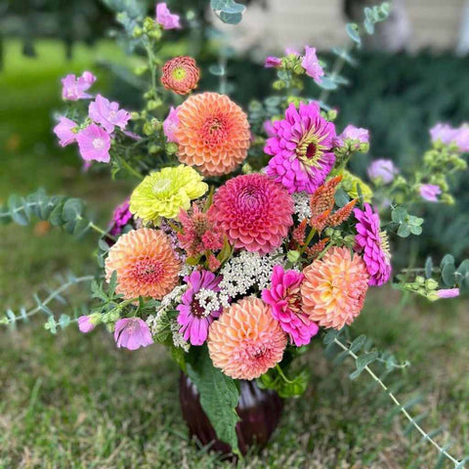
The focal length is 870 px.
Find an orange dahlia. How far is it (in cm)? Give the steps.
Position in the image: (334, 288)
Edges: (322, 326), (347, 249)
Span in pixels = sqrt((347 - 322)**2 + (326 - 249)**2) = 81 px
Physical span ~ 8.9 cm
Depth = focal length * physical span / span in pixels = 870 * 8.9 / 81 = 95.6 cm
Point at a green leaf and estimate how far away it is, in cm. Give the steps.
Position in the image: (215, 395)
Edges: (194, 347), (238, 452)
Span in pixels = sqrt((238 - 194)**2 + (452 - 347)**2) = 114 px
Physical span ~ 13.8 cm
Depth = focal length * physical span / span in pixels = 870 * 13.8 / 114 = 105.3 cm
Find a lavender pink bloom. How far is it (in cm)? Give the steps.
Position in the image: (301, 149)
Edges: (294, 191), (308, 104)
Span in pixels = sqrt((308 - 294)**2 + (191 - 104)**2) = 88 px
Physical span ~ 10.1 cm
Depth = focal length * physical span / span in pixels = 870 * 10.1 / 88 = 99.9 cm
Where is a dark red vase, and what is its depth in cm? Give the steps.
Position in the image: (247, 409)
Edges: (182, 410), (278, 419)
Span in pixels = sqrt((278 - 182)**2 + (419 - 410)**2) = 96 px
Physical span ~ 13.1 cm
Depth = focal length * physical span / span in pixels = 870 * 13.1 / 96 = 118.7 cm
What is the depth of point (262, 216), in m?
0.949
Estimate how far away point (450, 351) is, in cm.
152.9
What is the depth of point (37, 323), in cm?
156.3
